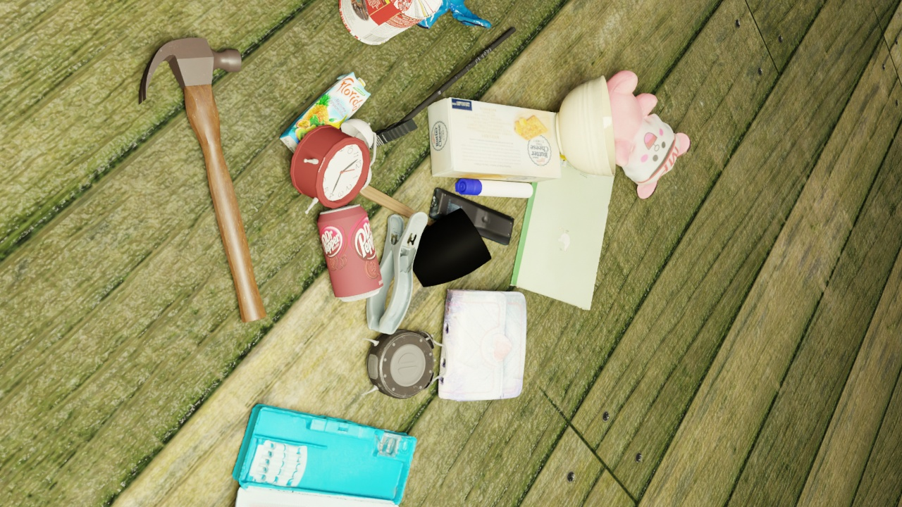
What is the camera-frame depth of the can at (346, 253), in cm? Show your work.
Edge pixels: (339, 208), (361, 299)
Physical span across the view: about 11.8 cm
Apparent span = sqrt((361 - 339)^2 + (299 - 208)^2) = 94 px
Focal length: about 650 px
Depth = focal length * physical span / apparent span = 650 * 11.8 / 94 = 81.6 cm
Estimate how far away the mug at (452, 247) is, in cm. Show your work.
Edge pixels: (412, 270), (479, 233)
Physical span across the view: about 10.5 cm
Apparent span = sqrt((479 - 412)^2 + (270 - 233)^2) = 77 px
Depth = focal length * physical span / apparent span = 650 * 10.5 / 77 = 88.6 cm
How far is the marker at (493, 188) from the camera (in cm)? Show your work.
Edge pixels: (455, 186), (533, 191)
Physical span across the view: about 11.8 cm
Apparent span = sqrt((533 - 455)^2 + (191 - 186)^2) = 78 px
Depth = focal length * physical span / apparent span = 650 * 11.8 / 78 = 98.3 cm
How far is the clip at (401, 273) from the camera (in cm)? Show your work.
Edge pixels: (413, 214), (381, 333)
Physical span across the view: about 16.4 cm
Apparent span = sqrt((413 - 381)^2 + (333 - 214)^2) = 123 px
Depth = focal length * physical span / apparent span = 650 * 16.4 / 123 = 86.7 cm
